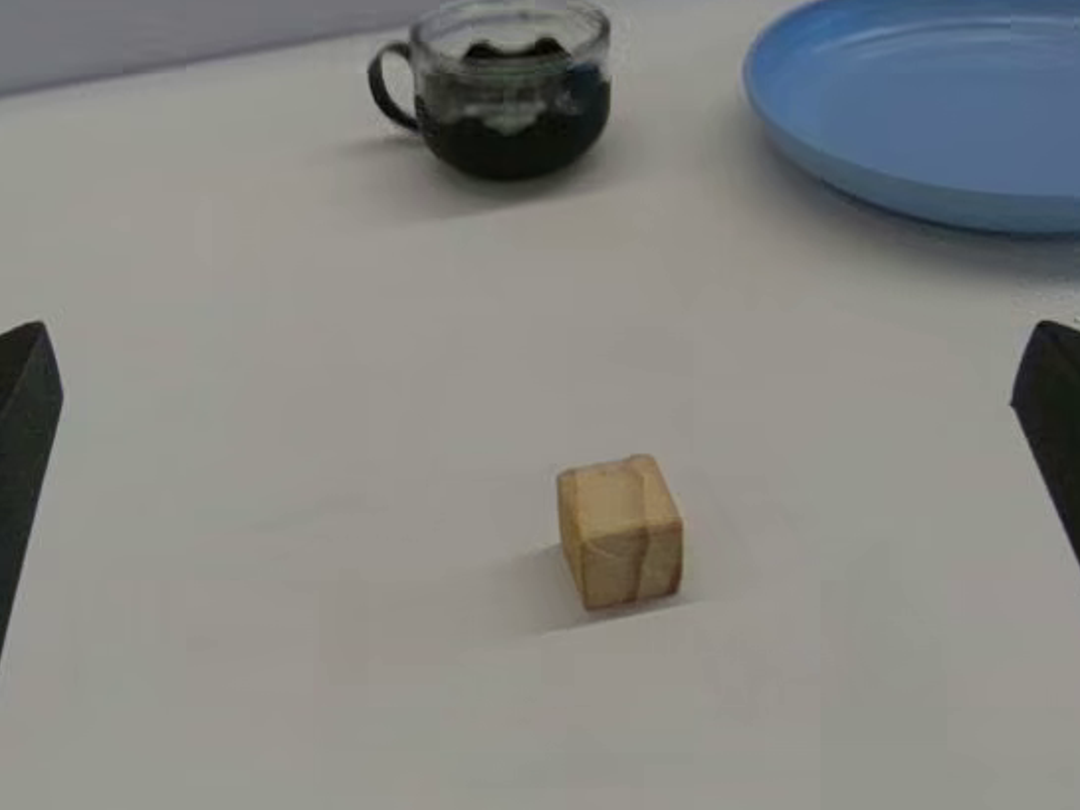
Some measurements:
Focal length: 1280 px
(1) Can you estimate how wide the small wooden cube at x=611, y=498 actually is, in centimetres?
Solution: 2.9 centimetres
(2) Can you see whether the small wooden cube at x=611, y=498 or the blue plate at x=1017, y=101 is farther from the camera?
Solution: the blue plate
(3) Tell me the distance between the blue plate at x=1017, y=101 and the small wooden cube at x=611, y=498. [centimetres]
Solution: 29.3 centimetres
